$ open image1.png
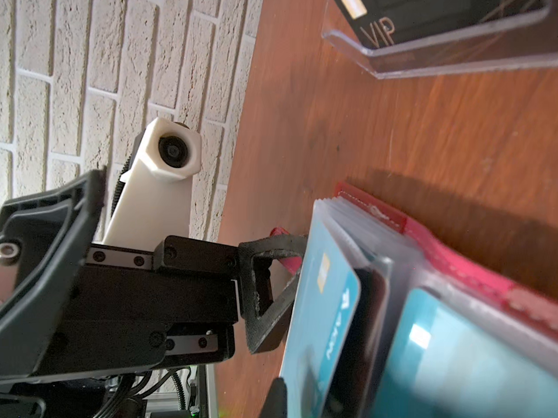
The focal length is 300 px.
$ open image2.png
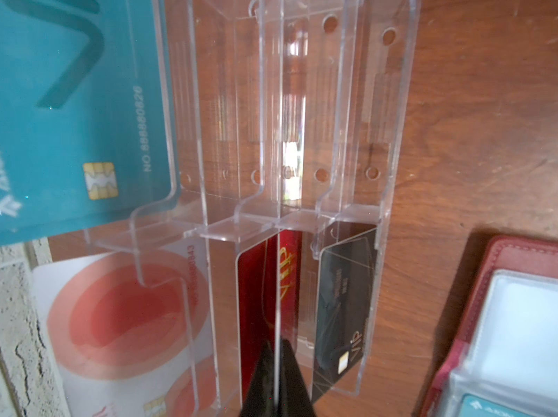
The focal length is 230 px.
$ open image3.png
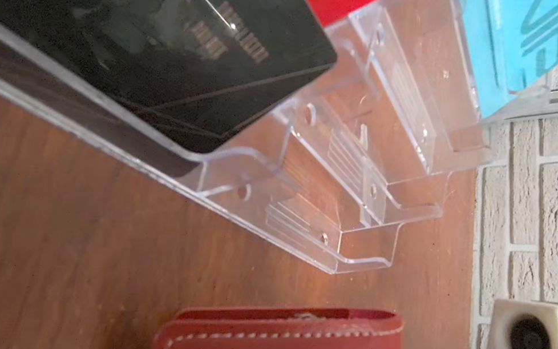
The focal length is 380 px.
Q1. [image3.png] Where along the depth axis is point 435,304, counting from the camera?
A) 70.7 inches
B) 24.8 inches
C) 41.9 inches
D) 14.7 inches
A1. D

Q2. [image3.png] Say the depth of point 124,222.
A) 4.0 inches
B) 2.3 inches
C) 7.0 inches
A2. A

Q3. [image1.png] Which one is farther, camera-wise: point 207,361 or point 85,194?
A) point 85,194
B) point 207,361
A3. B

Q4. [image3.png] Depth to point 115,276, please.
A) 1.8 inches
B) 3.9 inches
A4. B

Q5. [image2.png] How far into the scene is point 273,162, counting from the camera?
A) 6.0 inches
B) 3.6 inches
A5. A

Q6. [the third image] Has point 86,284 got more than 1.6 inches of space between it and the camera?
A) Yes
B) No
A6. A

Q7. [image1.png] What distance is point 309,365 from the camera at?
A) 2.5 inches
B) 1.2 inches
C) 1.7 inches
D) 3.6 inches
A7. D

